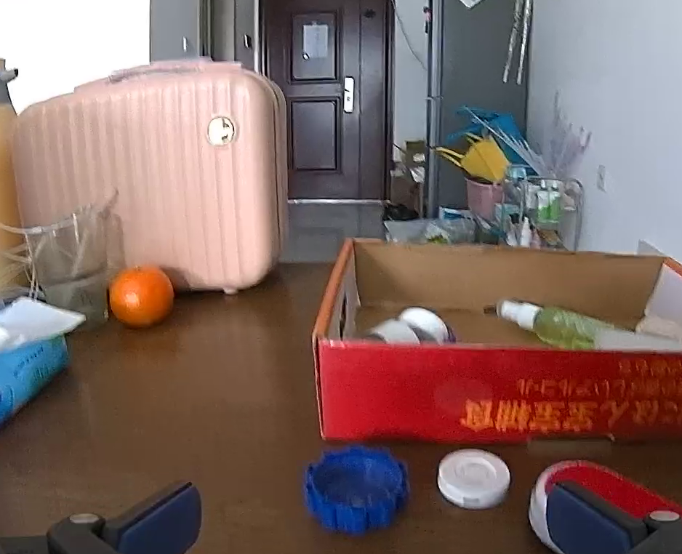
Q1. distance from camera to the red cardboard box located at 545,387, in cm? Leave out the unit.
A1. 30.4

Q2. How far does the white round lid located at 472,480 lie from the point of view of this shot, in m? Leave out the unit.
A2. 0.280

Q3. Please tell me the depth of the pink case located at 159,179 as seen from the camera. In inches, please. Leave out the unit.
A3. 21.1

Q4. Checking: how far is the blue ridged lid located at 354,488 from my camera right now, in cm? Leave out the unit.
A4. 27.9

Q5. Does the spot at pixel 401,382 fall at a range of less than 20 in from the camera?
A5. yes

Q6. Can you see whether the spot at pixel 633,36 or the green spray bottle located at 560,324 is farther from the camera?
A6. spot at pixel 633,36

